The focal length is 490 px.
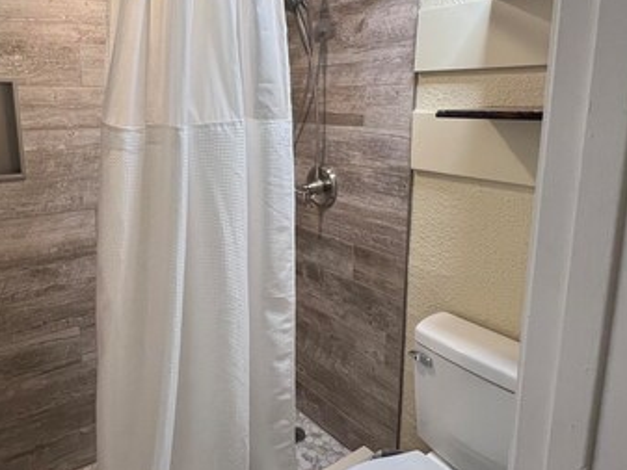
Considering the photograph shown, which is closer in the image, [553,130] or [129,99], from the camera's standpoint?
[553,130]

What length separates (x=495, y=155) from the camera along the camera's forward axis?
150cm

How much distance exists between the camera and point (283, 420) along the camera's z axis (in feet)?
5.95

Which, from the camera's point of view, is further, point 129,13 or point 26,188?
point 26,188

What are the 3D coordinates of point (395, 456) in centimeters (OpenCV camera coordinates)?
(24, 68, 166)

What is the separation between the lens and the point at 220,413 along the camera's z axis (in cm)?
159

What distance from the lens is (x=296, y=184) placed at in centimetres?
213

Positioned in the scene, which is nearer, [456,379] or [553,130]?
[553,130]

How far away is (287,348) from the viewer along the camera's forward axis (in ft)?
5.70

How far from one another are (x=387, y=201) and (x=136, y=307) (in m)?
0.95

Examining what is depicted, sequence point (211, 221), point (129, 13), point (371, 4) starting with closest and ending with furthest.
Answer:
point (129, 13) < point (211, 221) < point (371, 4)

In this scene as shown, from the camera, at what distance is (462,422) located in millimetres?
1576

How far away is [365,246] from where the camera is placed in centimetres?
193

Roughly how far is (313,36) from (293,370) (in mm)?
1299

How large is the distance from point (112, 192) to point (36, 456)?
1.24 meters

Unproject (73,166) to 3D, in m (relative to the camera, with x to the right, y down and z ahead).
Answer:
(-0.90, -0.26, 1.71)

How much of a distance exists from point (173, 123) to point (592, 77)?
103 centimetres

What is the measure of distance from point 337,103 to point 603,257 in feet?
4.97

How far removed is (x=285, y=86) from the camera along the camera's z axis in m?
1.52

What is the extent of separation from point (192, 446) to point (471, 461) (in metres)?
0.85

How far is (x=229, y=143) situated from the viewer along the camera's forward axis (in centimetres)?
140

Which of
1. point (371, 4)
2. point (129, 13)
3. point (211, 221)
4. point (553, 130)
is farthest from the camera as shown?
point (371, 4)

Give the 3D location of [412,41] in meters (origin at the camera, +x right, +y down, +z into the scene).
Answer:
(0.32, -0.66, 1.64)
